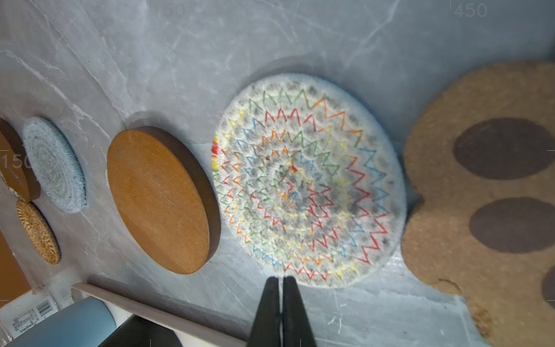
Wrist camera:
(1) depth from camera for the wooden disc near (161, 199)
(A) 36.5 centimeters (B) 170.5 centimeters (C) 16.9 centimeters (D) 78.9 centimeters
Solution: (C)
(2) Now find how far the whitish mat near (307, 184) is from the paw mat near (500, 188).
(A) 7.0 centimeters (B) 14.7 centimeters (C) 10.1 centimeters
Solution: (A)
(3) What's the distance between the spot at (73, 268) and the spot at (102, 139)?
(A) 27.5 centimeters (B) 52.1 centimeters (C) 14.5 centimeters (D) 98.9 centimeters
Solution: (A)
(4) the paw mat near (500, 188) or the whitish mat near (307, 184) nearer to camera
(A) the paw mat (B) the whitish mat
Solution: (A)
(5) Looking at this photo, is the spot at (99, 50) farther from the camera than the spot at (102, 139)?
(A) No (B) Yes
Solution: (A)
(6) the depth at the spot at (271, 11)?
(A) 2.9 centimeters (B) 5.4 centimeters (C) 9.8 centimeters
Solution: (C)
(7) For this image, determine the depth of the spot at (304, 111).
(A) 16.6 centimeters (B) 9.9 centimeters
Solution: (B)
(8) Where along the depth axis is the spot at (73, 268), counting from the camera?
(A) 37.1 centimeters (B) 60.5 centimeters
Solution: (A)
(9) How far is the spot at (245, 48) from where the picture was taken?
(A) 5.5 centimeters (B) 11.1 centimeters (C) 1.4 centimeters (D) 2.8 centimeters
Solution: (B)
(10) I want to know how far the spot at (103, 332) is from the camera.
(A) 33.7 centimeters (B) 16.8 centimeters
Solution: (A)
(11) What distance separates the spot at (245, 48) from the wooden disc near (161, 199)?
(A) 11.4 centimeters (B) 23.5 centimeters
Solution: (A)
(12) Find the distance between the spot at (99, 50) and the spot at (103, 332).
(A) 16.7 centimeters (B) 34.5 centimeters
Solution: (B)
